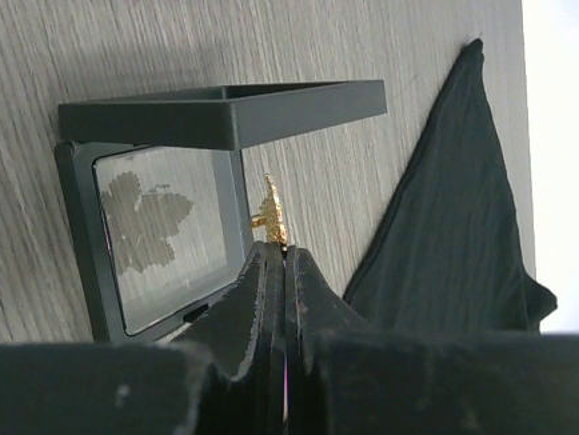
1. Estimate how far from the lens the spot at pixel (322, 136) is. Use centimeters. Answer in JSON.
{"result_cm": 25.7}
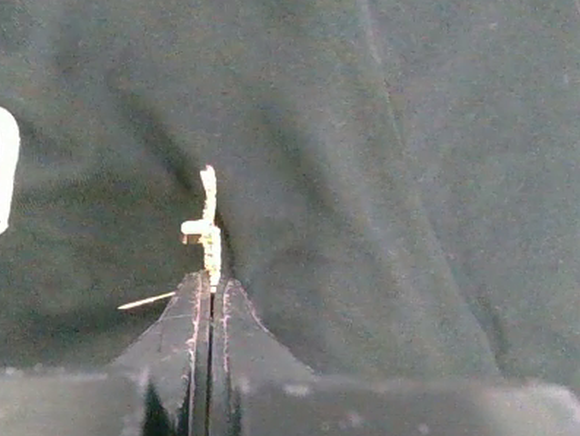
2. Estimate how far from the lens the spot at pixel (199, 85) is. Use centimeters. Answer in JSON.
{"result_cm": 16.7}
